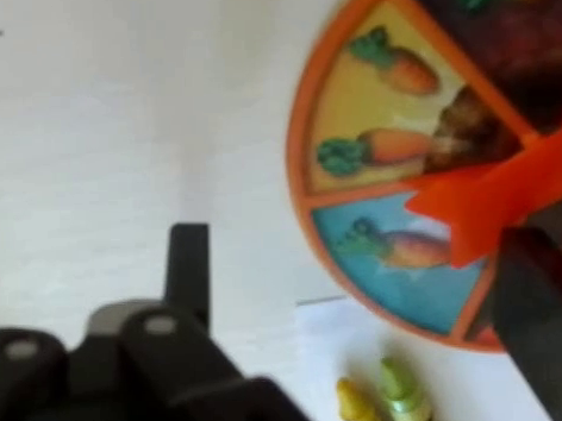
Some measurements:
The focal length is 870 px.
Query: Report the depth value at the point at (363, 8). [cm]
Result: 15.1 centimetres
Query: Which of these two is further from the camera: the point at (336, 57), the point at (466, 381)?
Result: The point at (466, 381)
Query: Estimate the camera's range to the point seen at (413, 407). [cm]
Result: 20.0 centimetres
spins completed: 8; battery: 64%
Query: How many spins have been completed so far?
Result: 8 spins
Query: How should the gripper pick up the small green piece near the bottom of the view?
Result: Close the jaws gently around its sides, taking care not to knock the yellow piece beside it.
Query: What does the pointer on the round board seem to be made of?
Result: Plastic, by the look of it
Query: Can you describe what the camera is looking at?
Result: A round, sectioned game piece with carrot pictures and a bright pointer lies on a pale surface. Two small pieces, one yellow and one green, are near the bottom edge. Dark gripper parts show at the lower left and on the right.
